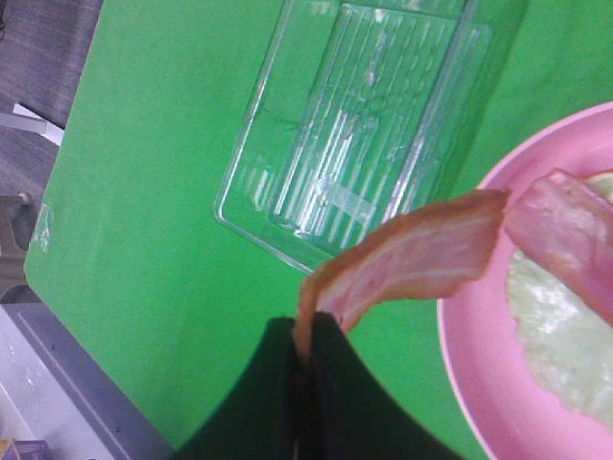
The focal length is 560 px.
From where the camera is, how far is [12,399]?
1083mm

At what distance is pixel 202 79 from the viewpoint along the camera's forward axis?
49.0cm

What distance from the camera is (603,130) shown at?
0.28 meters

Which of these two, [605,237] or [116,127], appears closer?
[605,237]

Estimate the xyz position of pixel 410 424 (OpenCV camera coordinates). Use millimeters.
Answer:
(14, 27, 78)

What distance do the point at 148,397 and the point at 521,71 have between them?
0.39 meters

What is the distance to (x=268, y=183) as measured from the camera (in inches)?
16.88

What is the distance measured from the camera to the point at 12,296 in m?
2.04

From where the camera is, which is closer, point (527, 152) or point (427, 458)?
point (427, 458)

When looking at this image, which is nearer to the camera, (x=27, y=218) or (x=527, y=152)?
(x=527, y=152)

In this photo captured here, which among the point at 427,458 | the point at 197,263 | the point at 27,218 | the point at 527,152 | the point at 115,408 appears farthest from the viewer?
the point at 27,218

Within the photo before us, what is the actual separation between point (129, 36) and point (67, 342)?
34.07 inches

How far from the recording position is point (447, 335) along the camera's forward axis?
299 mm

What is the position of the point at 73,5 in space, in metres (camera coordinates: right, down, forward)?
(-0.795, -0.767, 1.869)

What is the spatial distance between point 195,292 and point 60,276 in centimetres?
21.4

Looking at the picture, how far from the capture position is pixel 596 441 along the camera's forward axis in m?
0.28

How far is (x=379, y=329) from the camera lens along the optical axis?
1.194ft

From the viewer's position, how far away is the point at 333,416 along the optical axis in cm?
8.0

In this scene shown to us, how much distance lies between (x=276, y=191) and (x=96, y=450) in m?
0.76

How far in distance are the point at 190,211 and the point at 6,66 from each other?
2.07m

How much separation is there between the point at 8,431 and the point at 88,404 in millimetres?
173

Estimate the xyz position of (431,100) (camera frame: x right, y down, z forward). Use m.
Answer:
(0.079, -0.082, 0.354)

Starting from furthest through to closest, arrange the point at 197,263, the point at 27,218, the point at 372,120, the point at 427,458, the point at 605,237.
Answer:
the point at 27,218, the point at 197,263, the point at 372,120, the point at 605,237, the point at 427,458
